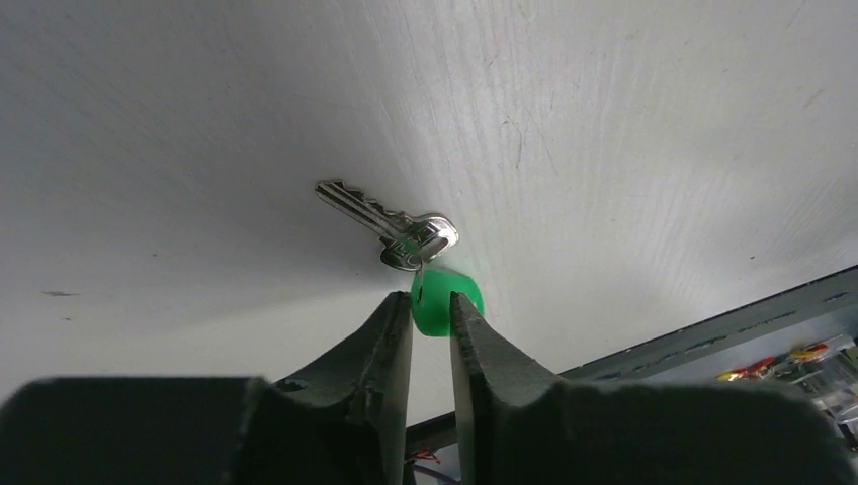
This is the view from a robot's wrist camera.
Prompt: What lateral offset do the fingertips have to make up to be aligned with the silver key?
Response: left 4 mm

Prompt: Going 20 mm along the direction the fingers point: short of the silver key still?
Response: no

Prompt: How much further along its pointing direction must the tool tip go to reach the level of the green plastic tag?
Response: 7 mm

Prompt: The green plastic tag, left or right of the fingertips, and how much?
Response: right 4 mm

